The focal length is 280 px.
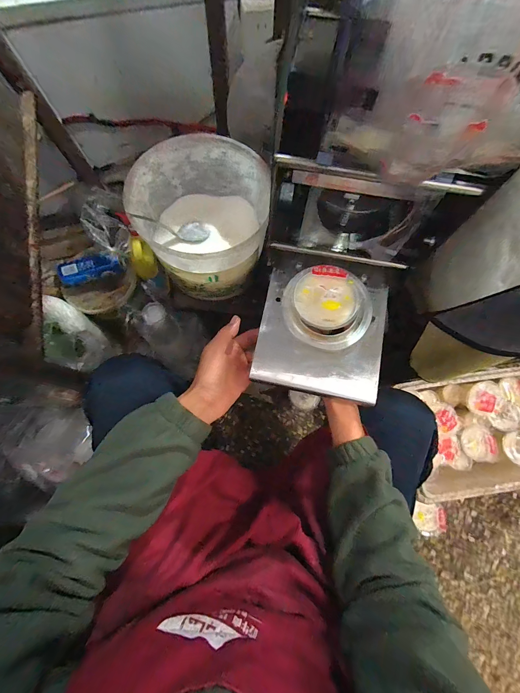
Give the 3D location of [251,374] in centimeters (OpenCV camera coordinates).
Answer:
(-1.2, 4.0, 39.4)

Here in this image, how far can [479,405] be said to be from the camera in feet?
2.481

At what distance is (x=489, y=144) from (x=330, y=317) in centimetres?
23.0

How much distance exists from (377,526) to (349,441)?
0.107m

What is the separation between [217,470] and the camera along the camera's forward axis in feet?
1.496

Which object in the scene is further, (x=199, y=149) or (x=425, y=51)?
(x=199, y=149)

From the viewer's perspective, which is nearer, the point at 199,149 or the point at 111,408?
the point at 111,408

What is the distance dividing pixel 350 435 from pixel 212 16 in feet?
2.186

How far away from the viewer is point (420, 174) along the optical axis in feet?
0.667

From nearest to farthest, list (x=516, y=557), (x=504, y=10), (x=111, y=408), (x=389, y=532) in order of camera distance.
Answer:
(x=504, y=10)
(x=389, y=532)
(x=111, y=408)
(x=516, y=557)

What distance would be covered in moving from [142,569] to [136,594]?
0.083ft

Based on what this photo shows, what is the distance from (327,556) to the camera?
39.5 centimetres

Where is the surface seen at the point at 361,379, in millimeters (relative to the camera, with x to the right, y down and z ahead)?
(142, 46, 393)

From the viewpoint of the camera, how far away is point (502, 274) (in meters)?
0.488

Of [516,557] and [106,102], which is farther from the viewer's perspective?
[516,557]

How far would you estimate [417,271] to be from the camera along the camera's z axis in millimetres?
599

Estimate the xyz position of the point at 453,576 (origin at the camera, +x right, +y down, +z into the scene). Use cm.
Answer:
(55.6, 66.1, 81.0)

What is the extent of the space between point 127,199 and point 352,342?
0.379 meters

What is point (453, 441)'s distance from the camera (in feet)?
2.500

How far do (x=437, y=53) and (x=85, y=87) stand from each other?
78.7 centimetres

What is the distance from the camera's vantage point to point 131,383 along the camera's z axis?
16.67 inches

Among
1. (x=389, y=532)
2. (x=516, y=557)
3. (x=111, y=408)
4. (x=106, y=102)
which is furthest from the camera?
(x=516, y=557)

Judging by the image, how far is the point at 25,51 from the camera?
1.672ft
